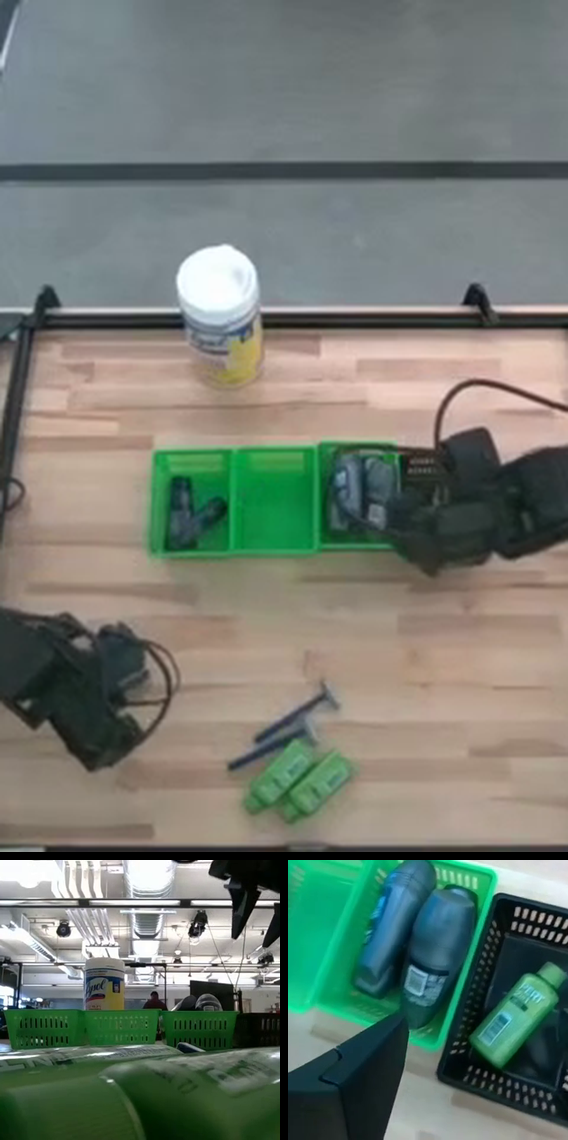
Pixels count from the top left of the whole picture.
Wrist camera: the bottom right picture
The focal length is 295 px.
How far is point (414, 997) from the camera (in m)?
0.231
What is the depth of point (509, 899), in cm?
23.5
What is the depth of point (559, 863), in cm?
29.4
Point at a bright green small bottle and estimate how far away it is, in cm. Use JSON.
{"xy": [516, 1015], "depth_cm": 24.2}
